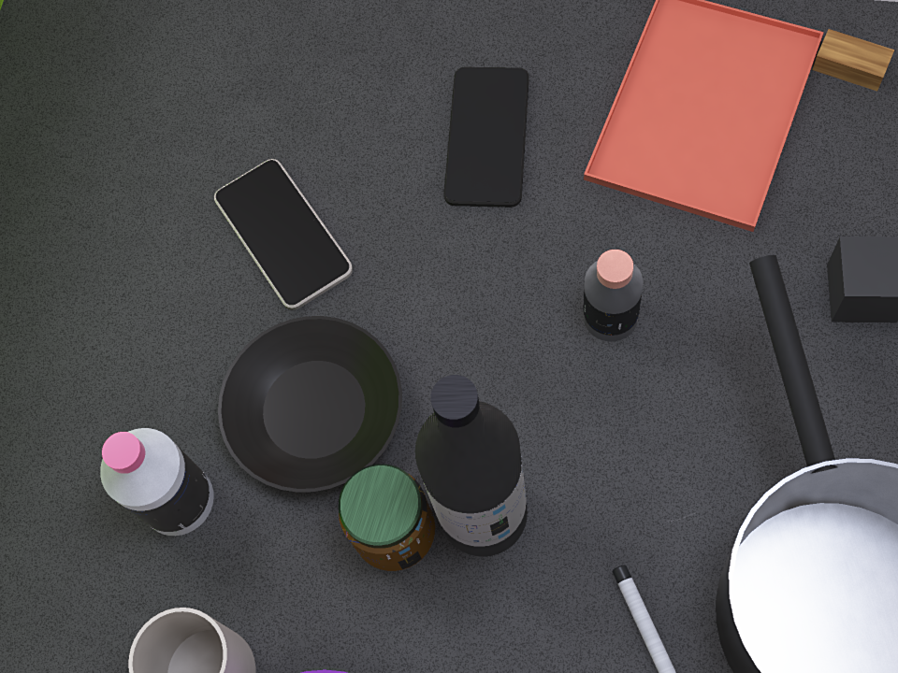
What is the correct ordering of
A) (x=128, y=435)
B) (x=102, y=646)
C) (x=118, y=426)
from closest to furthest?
(x=128, y=435)
(x=102, y=646)
(x=118, y=426)

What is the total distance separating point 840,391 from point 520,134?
0.38 meters

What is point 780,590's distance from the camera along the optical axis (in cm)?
100.1

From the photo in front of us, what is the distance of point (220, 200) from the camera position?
118.2 cm

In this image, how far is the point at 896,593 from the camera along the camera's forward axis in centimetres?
99.3

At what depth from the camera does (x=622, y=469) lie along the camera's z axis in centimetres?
105.5

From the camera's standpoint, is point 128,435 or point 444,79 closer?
point 128,435

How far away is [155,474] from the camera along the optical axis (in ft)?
3.16

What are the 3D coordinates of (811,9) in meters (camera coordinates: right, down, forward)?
(0.360, -0.325, 1.216)

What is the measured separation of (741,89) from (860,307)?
0.852 feet

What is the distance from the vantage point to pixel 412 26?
49.20 inches

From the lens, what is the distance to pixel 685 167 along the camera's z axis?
3.798ft

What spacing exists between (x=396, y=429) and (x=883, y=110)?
1.820ft

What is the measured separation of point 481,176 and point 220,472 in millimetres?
369

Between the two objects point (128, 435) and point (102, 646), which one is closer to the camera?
point (128, 435)

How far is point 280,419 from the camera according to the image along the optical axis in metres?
1.10

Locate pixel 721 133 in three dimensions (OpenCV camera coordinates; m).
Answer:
(0.261, -0.194, 1.168)
